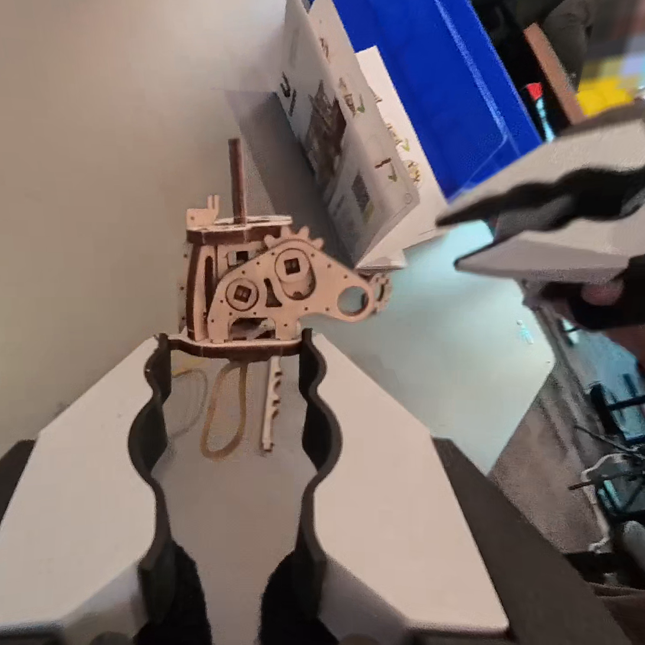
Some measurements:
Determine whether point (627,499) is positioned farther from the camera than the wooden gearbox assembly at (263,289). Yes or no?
Yes
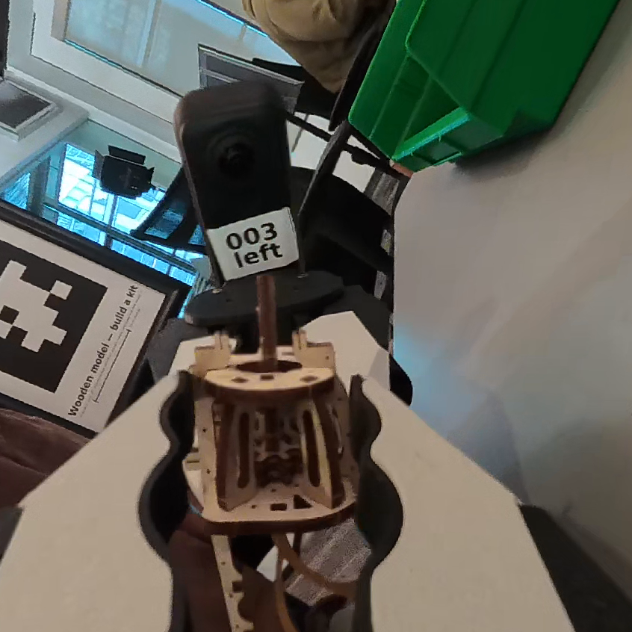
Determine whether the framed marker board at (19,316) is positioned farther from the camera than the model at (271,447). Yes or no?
Yes
